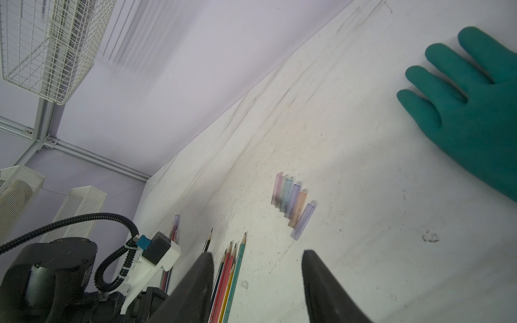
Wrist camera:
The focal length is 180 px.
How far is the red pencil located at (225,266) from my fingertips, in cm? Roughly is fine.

24 centimetres in a straight line.

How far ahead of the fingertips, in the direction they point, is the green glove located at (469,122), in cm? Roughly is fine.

Around 9 centimetres forward.

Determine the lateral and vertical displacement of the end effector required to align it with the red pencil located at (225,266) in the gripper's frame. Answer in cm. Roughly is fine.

It's 5 centimetres left and 19 centimetres down.

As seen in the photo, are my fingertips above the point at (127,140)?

No.

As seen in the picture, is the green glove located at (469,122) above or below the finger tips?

In the picture, the green glove located at (469,122) is above the finger tips.

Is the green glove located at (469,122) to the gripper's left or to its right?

My answer: right.

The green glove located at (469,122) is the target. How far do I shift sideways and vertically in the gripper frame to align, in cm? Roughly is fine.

Move 18 centimetres right and 4 centimetres up.

